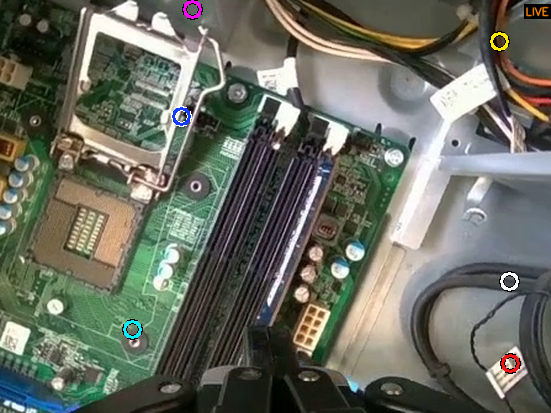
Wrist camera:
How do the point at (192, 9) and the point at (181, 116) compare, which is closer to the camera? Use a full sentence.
Weighing the point at (192, 9) against the point at (181, 116) for camera distance, the nearer is the point at (192, 9).
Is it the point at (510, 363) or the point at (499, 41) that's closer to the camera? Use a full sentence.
Between the point at (499, 41) and the point at (510, 363), the nearer to the camera turns out to be the point at (499, 41).
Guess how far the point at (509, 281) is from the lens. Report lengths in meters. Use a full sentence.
Seen from the camera, the point at (509, 281) lies at a depth of 0.220 m.
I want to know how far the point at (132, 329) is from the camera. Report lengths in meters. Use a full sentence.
In camera coordinates, the point at (132, 329) has a depth of 0.211 m.
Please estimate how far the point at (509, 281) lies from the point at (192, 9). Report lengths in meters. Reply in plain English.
Straight-line distance, the point at (509, 281) to the point at (192, 9): 0.173 m.
